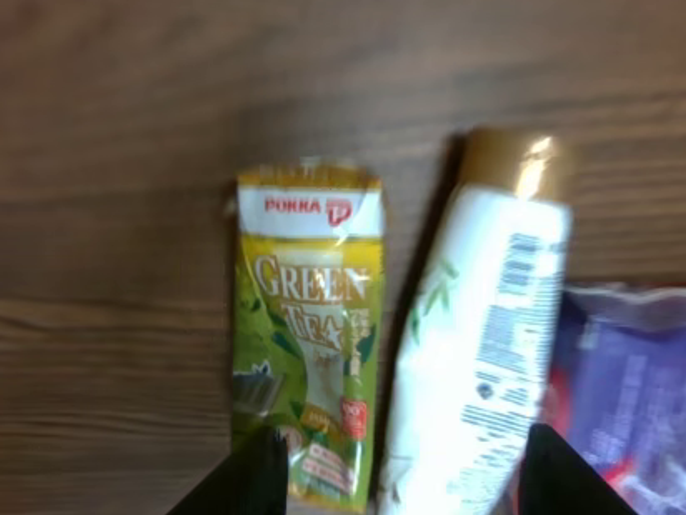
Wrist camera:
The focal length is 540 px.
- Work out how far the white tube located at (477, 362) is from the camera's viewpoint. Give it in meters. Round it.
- about 0.23 meters
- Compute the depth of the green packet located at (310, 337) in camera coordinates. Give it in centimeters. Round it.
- about 21 centimeters
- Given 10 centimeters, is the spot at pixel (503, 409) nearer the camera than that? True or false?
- false
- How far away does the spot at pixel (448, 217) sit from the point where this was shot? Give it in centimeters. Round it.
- about 22 centimeters
